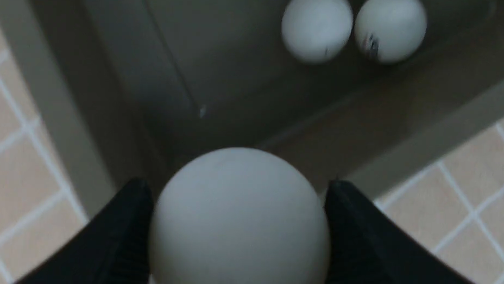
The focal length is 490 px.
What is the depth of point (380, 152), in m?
0.204
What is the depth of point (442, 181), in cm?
30.2
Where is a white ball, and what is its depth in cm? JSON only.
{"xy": [239, 227], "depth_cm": 9.4}
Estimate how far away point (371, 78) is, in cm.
30.0
